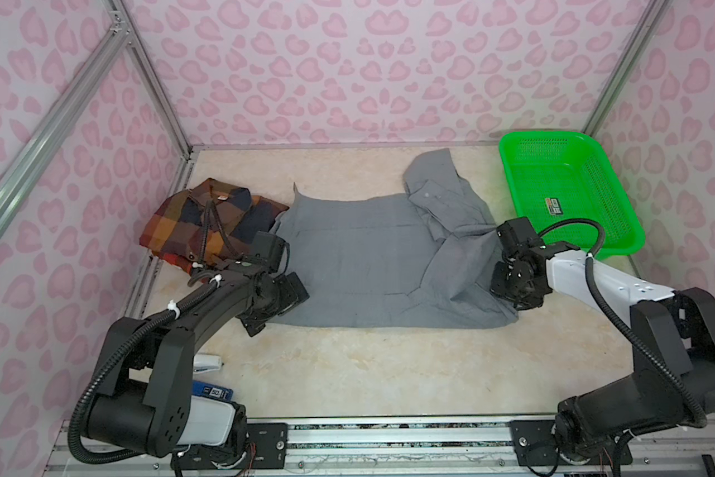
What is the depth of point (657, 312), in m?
0.462
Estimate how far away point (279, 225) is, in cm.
95.7
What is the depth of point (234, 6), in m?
0.941
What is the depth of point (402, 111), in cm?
117.2
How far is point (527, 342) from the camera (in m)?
0.871
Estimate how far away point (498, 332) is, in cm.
87.8
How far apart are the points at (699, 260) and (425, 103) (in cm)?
70.7
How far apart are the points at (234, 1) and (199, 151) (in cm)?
47.6
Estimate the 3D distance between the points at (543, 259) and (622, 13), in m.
0.670
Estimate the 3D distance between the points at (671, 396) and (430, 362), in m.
0.465
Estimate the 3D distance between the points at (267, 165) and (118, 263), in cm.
44.0
